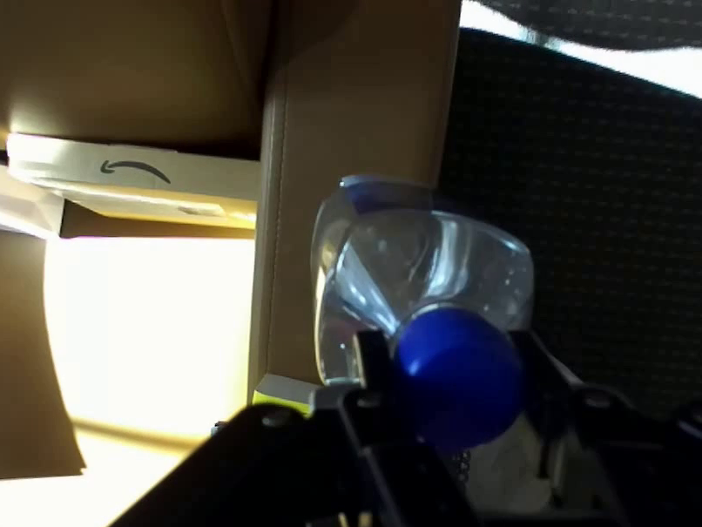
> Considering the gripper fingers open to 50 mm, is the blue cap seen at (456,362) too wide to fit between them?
no
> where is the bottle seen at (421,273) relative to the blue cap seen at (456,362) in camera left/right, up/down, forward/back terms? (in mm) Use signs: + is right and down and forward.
(-3, -23, 38)
